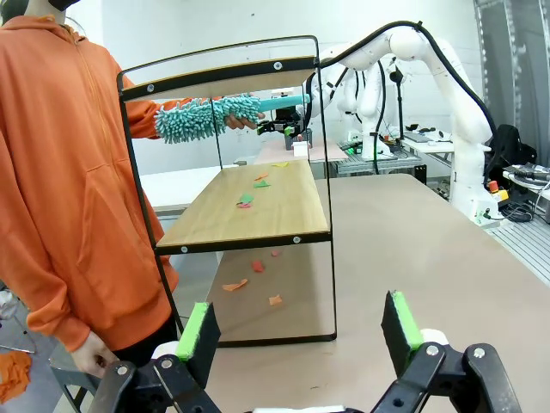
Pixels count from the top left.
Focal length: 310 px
the tan table at (430, 250)/the orange hoodie at (69, 173) closer to camera	The orange hoodie
pixel (485, 25)/the shelf at (249, 215) closer to camera	The shelf at (249, 215)
pixel (223, 88)/pixel (373, 21) closer to camera	Pixel (223, 88)
pixel (399, 152)/pixel (86, 144) closer to camera	Pixel (86, 144)
pixel (255, 251)/pixel (149, 24) closer to camera	Pixel (255, 251)
